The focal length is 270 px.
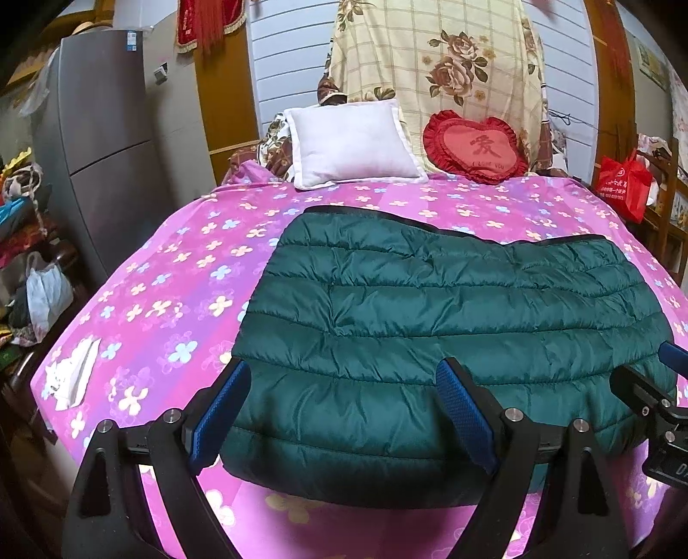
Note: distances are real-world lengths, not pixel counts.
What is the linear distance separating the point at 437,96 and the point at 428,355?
108.7cm

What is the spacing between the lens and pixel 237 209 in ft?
2.04

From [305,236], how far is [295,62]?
1.18 m

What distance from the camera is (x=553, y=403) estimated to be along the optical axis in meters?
0.11

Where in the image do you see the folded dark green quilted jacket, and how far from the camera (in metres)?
[430, 327], 0.170 metres

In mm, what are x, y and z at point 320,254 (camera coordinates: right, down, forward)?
(-20, -30, 231)

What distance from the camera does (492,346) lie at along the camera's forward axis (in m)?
0.15

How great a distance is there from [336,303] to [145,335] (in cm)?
30.2

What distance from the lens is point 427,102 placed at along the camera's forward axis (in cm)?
82.5

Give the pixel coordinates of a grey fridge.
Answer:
(103, 142)

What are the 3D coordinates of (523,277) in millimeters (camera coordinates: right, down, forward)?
(151, -9, 186)

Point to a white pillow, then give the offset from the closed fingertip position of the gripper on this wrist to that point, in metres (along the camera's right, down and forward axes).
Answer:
(353, 142), offset (0.028, -0.488, 0.601)

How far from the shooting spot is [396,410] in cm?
13.1

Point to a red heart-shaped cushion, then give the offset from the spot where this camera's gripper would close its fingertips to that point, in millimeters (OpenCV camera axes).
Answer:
[477, 146], offset (519, -585, 694)

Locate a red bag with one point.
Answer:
(624, 181)

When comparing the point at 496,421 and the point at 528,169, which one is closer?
the point at 496,421

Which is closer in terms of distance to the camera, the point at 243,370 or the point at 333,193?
the point at 243,370

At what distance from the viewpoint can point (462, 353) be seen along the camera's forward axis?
0.15 meters

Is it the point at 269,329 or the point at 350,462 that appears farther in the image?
the point at 269,329

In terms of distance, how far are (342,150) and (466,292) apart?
2.289ft

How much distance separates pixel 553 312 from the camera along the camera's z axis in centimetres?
15.2

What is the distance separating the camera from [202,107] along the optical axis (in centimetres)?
101.1
